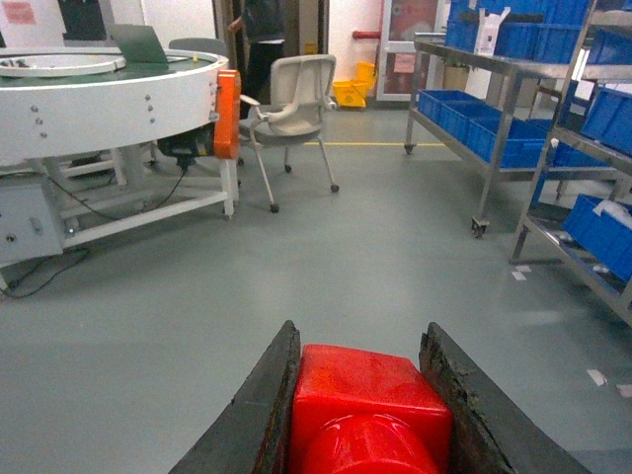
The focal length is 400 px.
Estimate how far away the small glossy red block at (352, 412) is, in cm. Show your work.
Real span ≈ 3.1 cm
Opposite edges: (294, 408), (451, 419)
Span in pixels = sqrt((451 - 294)^2 + (419 - 408)^2) = 157 px
Depth = focal length * real span / span in pixels = 400 * 3.1 / 157 = 7.9 cm
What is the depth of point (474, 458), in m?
0.069
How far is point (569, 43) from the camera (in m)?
1.866
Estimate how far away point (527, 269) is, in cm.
196.7
